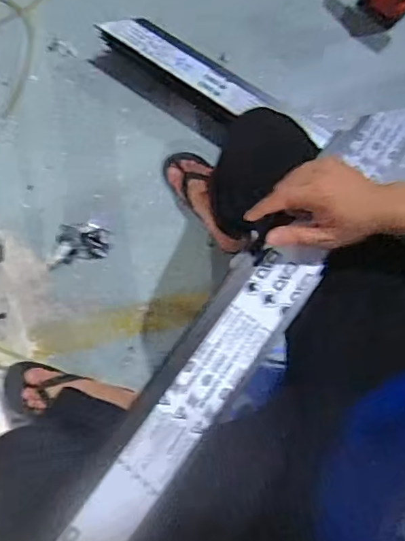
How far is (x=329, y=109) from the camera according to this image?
4.102 feet

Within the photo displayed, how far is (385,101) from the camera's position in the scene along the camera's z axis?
1.257 m

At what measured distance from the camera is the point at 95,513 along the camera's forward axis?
511 mm

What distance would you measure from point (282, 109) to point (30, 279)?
2.342ft

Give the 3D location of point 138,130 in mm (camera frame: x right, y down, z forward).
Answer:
(-155, -343, 1246)

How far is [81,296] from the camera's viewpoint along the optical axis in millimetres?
1176

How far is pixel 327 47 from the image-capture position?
51.32 inches

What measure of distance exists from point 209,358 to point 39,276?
73.4 centimetres

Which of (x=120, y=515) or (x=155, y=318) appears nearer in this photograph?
(x=120, y=515)

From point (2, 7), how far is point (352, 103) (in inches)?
37.17

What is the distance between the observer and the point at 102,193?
1.204m

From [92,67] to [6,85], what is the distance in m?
0.219

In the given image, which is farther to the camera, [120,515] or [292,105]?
[292,105]

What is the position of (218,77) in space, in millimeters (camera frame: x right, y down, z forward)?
(37, -439, 1158)

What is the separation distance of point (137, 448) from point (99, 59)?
3.388ft

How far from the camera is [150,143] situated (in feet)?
4.047

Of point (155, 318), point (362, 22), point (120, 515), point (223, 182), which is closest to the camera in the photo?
point (120, 515)

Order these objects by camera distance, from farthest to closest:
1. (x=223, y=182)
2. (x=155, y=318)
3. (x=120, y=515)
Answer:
(x=155, y=318) > (x=223, y=182) > (x=120, y=515)

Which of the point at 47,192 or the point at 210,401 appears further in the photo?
the point at 47,192

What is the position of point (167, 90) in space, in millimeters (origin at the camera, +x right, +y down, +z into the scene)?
(-84, -437, 1230)

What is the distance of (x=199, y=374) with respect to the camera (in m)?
0.548

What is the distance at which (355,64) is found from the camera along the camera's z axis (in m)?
1.279

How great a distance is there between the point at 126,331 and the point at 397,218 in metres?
0.726
